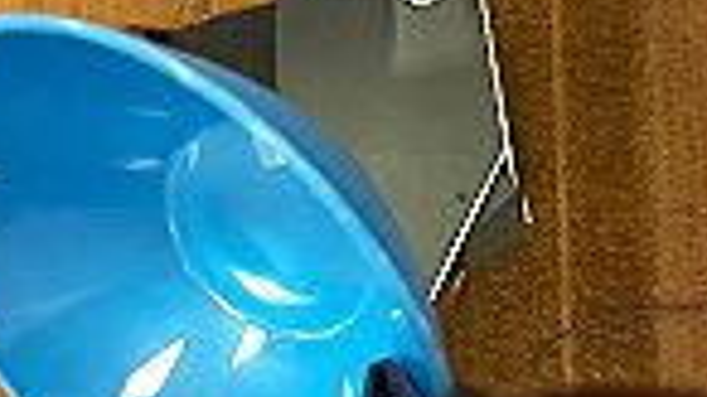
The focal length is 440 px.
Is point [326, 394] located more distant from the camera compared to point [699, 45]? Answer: no
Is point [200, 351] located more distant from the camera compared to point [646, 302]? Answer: no
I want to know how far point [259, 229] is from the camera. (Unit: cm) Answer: about 17.6 cm
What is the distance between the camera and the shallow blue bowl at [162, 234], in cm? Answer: about 18.9 cm
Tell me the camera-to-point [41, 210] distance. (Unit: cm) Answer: about 16.6 cm
